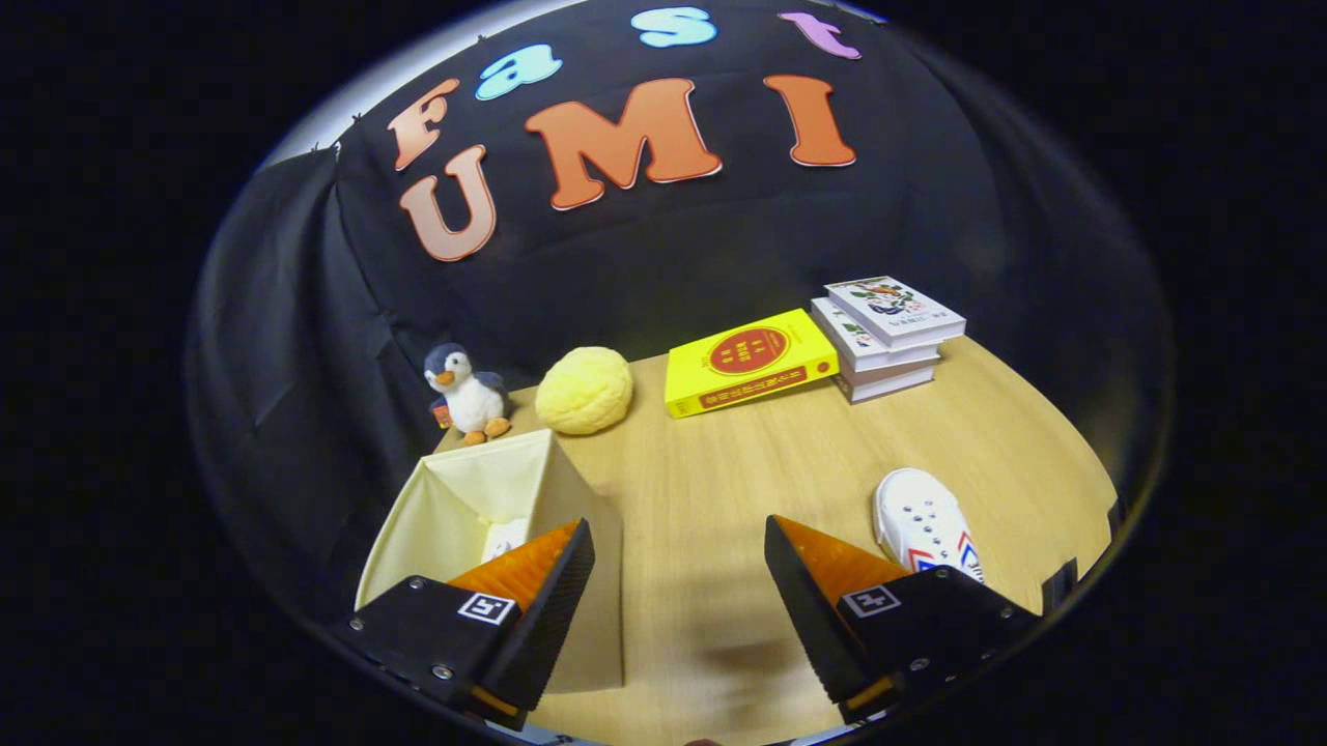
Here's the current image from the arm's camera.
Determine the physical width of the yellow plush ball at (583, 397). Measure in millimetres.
Around 150 mm across.
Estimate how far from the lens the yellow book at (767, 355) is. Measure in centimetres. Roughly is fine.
Its depth is about 49 cm.
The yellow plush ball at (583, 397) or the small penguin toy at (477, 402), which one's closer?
That's the yellow plush ball.
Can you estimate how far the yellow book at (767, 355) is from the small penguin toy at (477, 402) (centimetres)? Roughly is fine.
55 cm
